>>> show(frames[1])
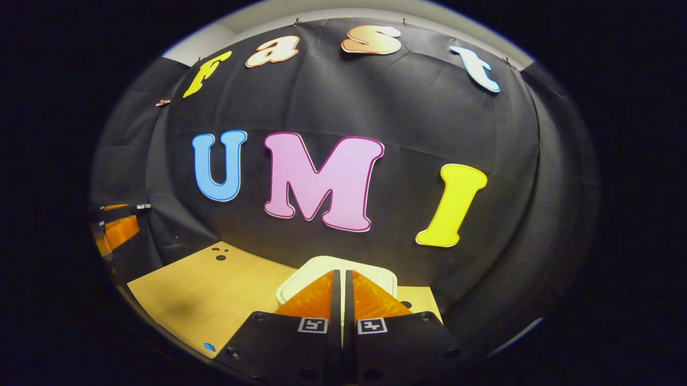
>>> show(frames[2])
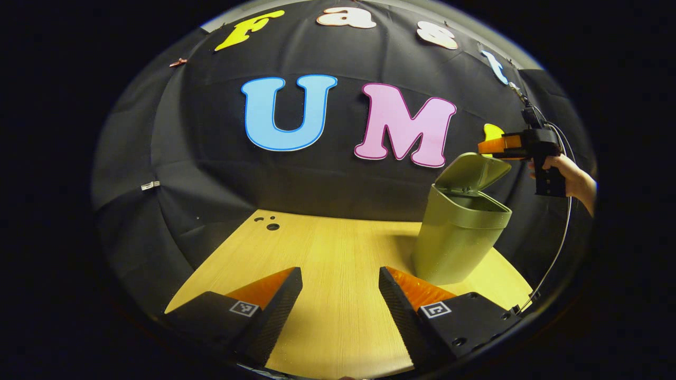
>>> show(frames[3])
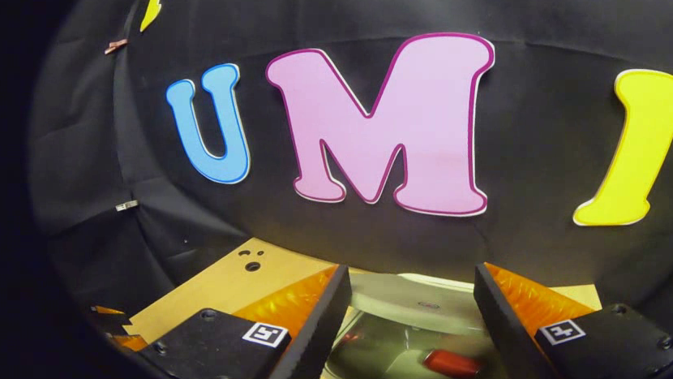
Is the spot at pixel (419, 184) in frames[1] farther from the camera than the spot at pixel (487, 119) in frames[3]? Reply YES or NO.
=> YES
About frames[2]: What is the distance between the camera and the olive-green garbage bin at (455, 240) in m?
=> 0.313 m
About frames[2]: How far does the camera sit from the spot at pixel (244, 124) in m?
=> 0.474 m
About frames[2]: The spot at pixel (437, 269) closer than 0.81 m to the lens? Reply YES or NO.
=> YES
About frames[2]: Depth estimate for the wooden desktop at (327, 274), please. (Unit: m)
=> 0.426 m
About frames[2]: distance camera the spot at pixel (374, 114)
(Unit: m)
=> 0.484 m
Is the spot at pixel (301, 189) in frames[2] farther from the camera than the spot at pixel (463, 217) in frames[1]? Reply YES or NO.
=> YES
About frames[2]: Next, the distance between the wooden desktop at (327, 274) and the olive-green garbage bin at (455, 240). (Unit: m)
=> 0.351 m
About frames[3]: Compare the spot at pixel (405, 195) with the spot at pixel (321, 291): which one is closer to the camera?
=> the spot at pixel (321, 291)
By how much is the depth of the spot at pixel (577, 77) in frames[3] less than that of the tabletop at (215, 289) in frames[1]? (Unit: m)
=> 0.233 m
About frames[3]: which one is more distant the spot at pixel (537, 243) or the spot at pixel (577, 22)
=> the spot at pixel (537, 243)
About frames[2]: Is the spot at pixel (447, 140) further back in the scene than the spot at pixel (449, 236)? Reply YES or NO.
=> YES
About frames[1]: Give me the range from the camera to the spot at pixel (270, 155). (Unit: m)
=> 0.470 m
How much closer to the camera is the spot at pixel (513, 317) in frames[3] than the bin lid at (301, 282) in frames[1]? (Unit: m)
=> 0.214 m
